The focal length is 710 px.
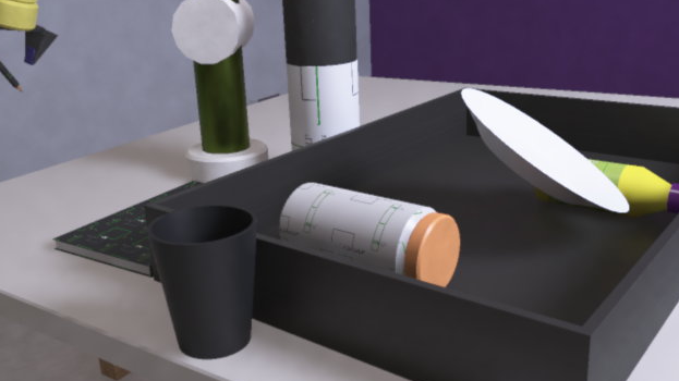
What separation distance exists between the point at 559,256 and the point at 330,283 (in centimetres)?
26.1

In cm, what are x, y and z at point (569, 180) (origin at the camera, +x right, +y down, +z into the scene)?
(23.4, -1.1, 72.8)

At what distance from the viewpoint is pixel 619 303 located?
0.440m

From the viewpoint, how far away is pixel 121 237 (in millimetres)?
732

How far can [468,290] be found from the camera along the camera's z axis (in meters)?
0.614

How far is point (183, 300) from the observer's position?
0.510m

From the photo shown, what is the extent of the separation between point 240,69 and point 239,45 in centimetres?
3.4

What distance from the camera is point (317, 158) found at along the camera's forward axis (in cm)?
81.3

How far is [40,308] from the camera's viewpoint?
621 millimetres

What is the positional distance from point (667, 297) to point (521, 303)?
10.8cm

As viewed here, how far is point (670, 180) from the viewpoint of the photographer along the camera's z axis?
860 mm

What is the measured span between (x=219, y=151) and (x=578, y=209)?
1.476 ft

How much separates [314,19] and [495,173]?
303 mm

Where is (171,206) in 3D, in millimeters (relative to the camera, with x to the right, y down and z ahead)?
(-155, 15, 653)

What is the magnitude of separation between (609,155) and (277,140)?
48.9 centimetres

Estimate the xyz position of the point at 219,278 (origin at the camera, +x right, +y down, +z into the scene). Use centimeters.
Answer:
(-8.5, 6.2, 50.3)

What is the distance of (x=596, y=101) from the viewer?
958mm

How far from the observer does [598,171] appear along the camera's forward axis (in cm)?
74.7
